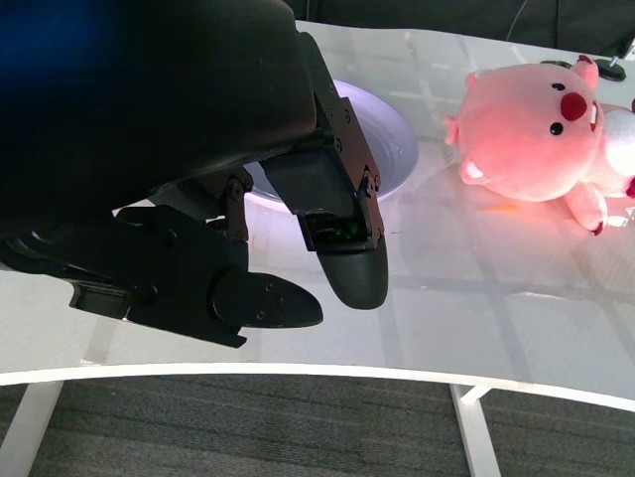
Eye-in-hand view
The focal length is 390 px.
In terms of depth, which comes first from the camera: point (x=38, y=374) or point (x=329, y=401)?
point (x=38, y=374)
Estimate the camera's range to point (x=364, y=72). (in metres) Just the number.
0.491
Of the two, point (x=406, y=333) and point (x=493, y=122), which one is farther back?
point (x=493, y=122)
